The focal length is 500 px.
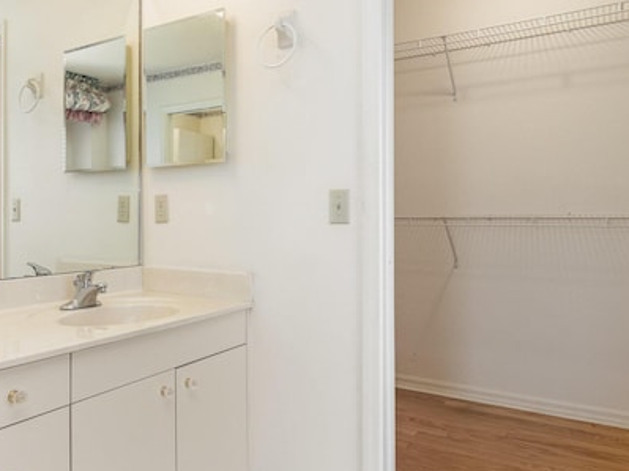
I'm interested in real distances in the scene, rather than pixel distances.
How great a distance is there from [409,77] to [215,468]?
2.63 meters

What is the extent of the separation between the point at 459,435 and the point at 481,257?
105 cm

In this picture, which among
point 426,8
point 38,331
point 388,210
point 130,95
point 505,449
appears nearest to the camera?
point 38,331

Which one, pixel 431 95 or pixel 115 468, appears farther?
pixel 431 95

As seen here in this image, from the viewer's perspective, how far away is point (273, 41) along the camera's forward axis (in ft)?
5.86

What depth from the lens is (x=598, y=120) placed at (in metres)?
2.88

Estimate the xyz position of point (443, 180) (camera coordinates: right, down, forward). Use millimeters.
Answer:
(792, -351, 3260)

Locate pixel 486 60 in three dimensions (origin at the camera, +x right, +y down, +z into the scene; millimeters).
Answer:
(1004, -1049, 3111)

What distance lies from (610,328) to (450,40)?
1.86 meters

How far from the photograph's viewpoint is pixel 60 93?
1793 millimetres

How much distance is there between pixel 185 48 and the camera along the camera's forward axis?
1927mm

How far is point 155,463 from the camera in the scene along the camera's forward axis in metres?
1.40

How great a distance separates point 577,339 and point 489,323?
17.3 inches

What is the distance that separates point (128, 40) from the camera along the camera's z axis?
2019 millimetres

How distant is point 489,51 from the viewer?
3.10 m

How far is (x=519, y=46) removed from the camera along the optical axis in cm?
303

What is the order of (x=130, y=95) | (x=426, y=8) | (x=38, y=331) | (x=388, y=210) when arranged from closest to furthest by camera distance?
(x=38, y=331) → (x=388, y=210) → (x=130, y=95) → (x=426, y=8)

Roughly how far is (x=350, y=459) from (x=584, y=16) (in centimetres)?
264

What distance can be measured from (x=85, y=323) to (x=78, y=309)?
6cm

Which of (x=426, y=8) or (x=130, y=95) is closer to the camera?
(x=130, y=95)

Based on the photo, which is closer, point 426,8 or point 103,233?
point 103,233

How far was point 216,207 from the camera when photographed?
1908 millimetres

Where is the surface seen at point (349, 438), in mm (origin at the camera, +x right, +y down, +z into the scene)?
(105, 671, 1689)
